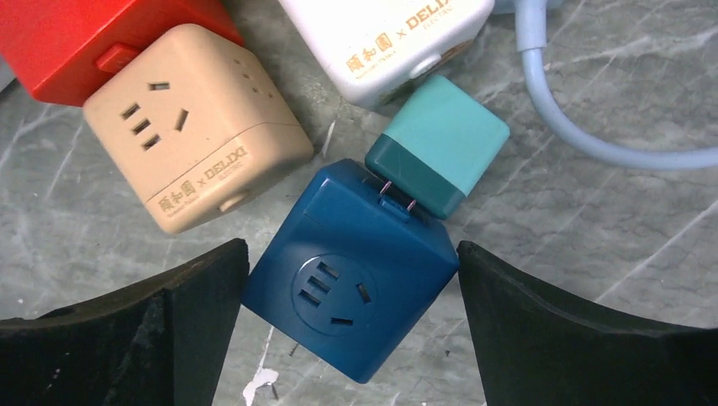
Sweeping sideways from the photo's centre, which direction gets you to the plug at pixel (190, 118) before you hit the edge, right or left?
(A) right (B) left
B
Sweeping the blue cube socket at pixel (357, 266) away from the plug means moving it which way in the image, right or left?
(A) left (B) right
B
